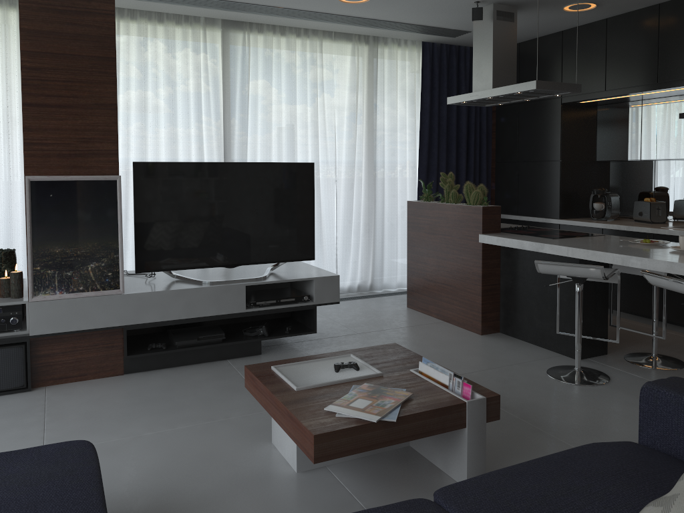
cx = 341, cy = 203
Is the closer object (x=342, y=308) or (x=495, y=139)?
(x=342, y=308)

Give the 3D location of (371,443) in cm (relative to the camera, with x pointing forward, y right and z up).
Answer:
(207, 10, -84)

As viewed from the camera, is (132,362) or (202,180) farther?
(202,180)

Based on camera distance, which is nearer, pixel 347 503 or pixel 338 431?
pixel 338 431

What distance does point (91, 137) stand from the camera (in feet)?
11.2

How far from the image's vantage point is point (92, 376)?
137 inches

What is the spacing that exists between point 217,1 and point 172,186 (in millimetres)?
1668

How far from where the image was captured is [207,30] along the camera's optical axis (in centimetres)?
519

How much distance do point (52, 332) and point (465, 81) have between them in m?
4.64

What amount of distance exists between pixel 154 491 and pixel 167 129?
340 cm

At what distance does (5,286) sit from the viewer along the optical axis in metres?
3.39

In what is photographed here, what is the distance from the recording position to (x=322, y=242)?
570 cm

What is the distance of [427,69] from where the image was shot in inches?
239

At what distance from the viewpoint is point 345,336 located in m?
4.37

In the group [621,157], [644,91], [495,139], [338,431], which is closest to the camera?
[338,431]

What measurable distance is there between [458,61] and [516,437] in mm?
4465

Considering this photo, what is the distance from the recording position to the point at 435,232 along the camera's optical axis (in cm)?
489

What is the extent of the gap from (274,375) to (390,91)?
3985 mm

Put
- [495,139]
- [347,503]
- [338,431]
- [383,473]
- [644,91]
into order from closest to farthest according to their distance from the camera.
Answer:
[338,431] < [347,503] < [383,473] < [644,91] < [495,139]

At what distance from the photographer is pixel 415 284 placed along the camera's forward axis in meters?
5.20

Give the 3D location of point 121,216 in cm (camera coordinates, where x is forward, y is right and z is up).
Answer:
(349, -131, -8)

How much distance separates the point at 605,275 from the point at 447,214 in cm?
158

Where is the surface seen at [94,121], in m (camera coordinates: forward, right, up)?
(3.43, -1.44, 0.48)
